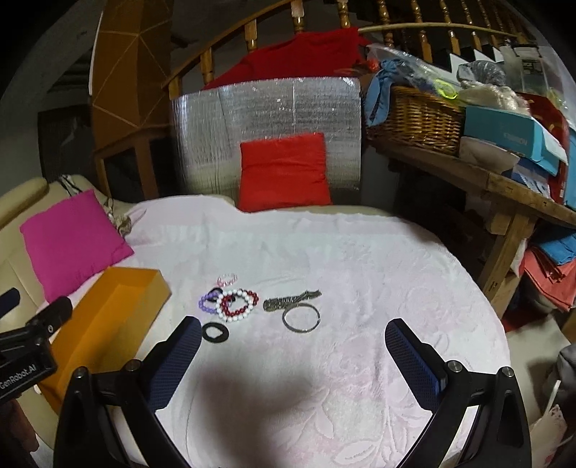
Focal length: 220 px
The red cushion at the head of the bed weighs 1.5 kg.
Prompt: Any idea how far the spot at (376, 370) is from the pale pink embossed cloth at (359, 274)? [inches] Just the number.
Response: 9

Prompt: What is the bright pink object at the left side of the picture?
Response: It is a pillow or cushion.

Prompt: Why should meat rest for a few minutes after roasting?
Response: Resting lets the juices settle back into the meat so it stays moist when cut.

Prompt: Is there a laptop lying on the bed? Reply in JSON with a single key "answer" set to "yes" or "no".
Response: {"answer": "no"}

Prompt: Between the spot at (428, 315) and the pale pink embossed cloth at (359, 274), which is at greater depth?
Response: pale pink embossed cloth at (359, 274)

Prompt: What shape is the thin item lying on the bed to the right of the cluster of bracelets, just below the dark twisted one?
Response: A round ring

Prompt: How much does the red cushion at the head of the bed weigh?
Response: 1.5 kg

